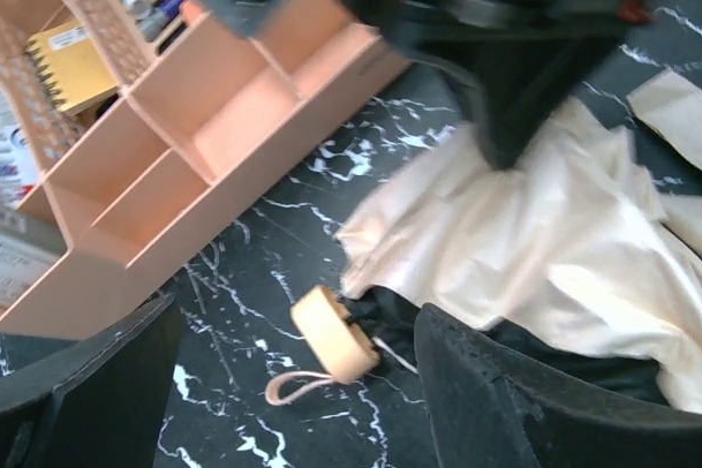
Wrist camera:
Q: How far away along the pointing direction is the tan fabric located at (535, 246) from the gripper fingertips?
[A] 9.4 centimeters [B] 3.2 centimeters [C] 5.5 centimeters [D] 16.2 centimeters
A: [C]
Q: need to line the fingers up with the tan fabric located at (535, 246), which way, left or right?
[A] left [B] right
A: [B]
